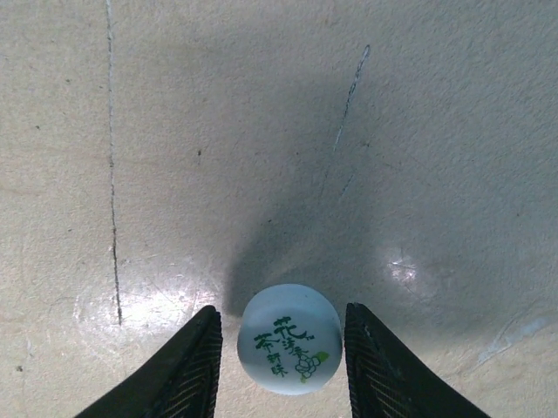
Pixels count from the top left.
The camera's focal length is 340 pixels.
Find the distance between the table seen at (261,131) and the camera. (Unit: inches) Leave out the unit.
3.6
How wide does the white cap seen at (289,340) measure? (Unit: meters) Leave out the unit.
0.029
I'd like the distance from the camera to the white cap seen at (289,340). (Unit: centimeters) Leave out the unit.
9.2
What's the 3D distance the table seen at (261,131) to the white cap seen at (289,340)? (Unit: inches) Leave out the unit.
2.2
